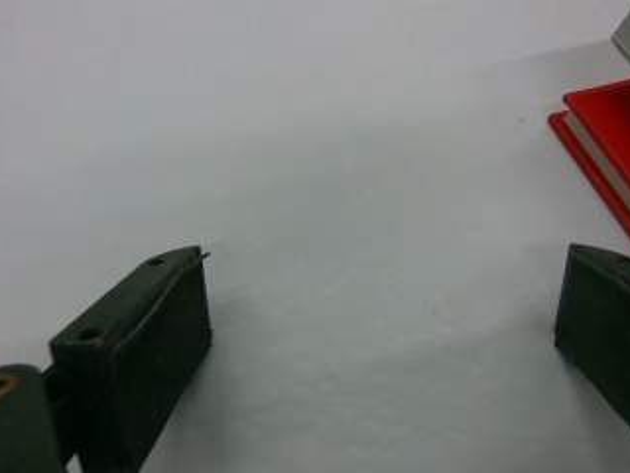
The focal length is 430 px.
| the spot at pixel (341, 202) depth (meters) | 0.12 |
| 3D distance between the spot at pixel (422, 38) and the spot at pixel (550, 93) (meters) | 0.05 |
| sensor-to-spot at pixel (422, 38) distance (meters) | 0.15 |
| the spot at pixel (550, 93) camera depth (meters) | 0.13 |
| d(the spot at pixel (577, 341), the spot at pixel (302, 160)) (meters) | 0.08 |
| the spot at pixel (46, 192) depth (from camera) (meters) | 0.13 |
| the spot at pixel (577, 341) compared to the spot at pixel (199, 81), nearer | spot at pixel (577, 341) |
